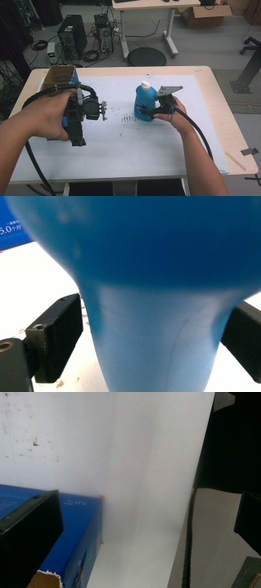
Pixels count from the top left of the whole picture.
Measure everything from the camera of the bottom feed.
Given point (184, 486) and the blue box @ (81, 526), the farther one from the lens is point (184, 486).
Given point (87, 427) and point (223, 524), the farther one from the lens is point (223, 524).
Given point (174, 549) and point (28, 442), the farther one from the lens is point (174, 549).
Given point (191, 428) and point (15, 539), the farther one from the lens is point (191, 428).
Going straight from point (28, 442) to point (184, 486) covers 10.2 in.
